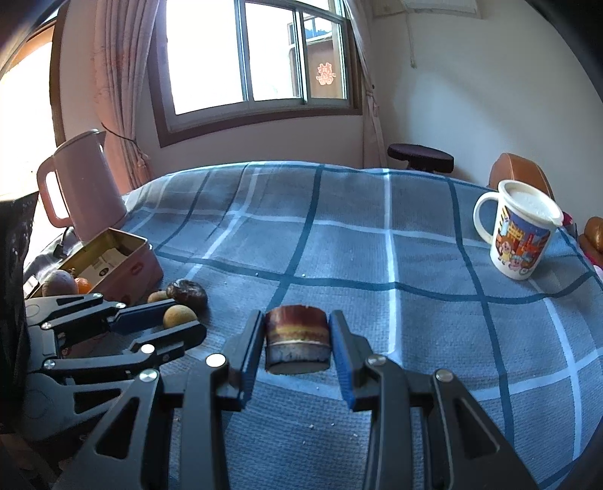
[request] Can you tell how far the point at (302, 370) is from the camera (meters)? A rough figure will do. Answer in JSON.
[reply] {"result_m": 0.11}
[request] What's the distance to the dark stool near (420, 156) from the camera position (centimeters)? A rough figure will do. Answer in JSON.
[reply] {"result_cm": 154}
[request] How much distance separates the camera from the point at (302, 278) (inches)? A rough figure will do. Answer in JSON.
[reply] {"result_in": 9}
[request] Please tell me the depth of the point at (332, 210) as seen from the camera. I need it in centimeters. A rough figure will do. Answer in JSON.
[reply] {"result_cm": 31}
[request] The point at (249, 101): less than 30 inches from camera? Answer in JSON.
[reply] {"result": false}
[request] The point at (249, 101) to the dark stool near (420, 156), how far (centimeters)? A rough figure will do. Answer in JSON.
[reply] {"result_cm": 137}
